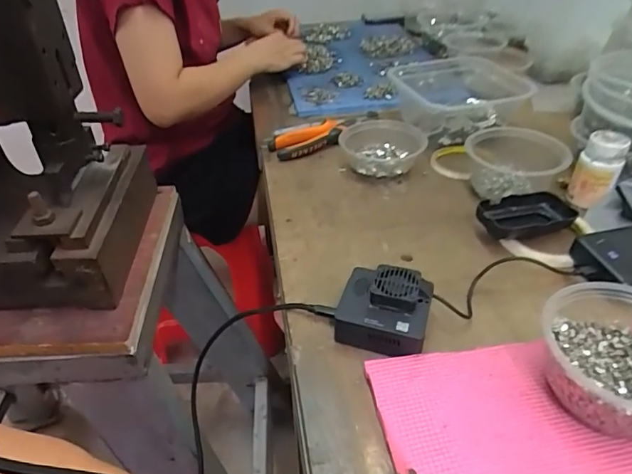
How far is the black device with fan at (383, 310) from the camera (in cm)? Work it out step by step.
Edge pixels: (334, 311), (429, 311)
Physical size ≈ 8.6 cm
Size in the image = 429 - 334 = 95 px
Focal length ≈ 470 px
Distance from the camera = focal length · physical size / size in the image = 470 · 8.6 / 95 = 42.5 cm
